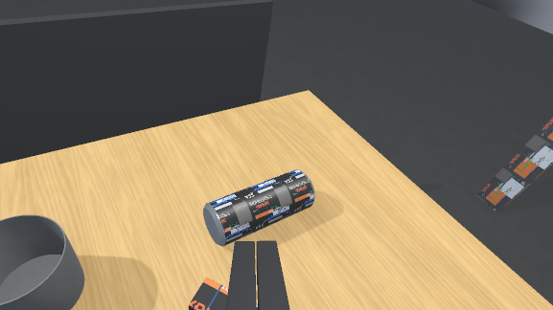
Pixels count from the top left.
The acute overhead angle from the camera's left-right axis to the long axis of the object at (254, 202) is 33°.
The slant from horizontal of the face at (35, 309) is 87°.
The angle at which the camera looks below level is 42°.
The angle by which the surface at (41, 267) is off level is 0°.
